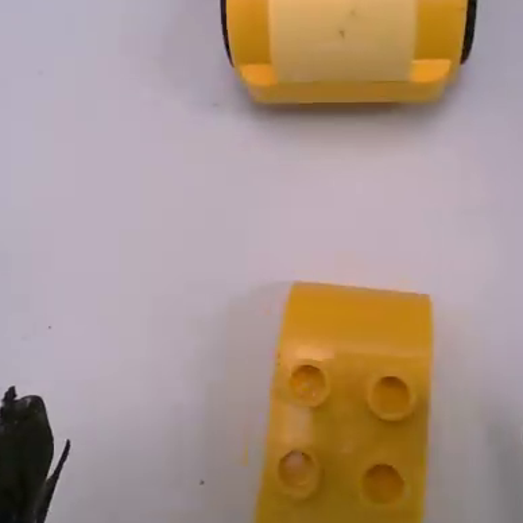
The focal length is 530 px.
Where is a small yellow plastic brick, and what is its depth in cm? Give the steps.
Position in the image: (344, 425)
Opposite edges: (269, 416), (428, 429)
Size in pixels = √((428 - 269)² + (429 - 416)²) = 160 px
Real size ≈ 3.1 cm
Distance from the camera = focal length × real size / size in pixels = 530 × 3.1 / 160 = 10.3 cm
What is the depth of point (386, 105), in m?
0.144
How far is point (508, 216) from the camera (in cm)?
13.1
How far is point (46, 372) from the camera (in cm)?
13.7
